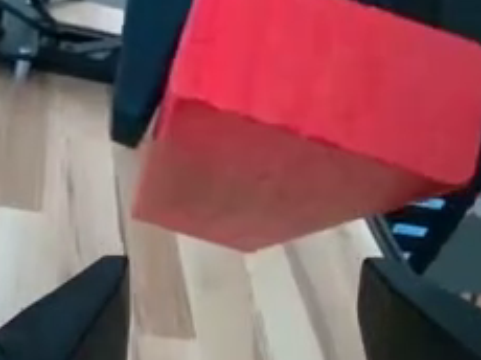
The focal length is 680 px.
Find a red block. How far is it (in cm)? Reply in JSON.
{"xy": [318, 128], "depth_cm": 6.4}
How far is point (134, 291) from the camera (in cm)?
44.8
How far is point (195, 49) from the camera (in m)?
0.06
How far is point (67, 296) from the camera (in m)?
0.09
